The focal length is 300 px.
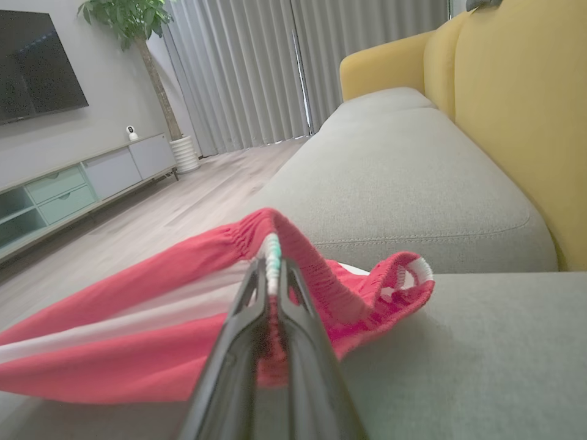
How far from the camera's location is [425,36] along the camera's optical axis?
227.0 cm

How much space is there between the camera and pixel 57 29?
236.5cm

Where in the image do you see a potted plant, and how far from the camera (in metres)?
(128,18), 2.774 metres

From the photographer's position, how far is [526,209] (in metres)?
0.451

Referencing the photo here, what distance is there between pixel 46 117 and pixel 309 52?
2507mm

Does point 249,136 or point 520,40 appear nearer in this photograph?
point 520,40

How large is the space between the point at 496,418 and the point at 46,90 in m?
3.019

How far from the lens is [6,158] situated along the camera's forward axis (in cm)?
192.4

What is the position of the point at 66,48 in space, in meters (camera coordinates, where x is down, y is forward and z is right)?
(-1.438, 2.429, -1.890)

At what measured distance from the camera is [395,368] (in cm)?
19.9

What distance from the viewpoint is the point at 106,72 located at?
9.098ft

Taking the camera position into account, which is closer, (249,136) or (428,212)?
(428,212)

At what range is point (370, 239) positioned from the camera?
1.529 ft

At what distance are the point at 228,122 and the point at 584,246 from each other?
12.616 ft

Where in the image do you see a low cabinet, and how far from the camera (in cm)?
[31, 201], 177.5 cm

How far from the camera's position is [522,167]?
1.868 feet

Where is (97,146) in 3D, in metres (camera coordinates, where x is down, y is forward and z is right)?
(-0.662, 2.610, -1.750)

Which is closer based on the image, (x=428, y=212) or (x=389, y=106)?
(x=428, y=212)

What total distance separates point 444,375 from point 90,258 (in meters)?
1.922

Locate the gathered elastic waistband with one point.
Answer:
(331,288)
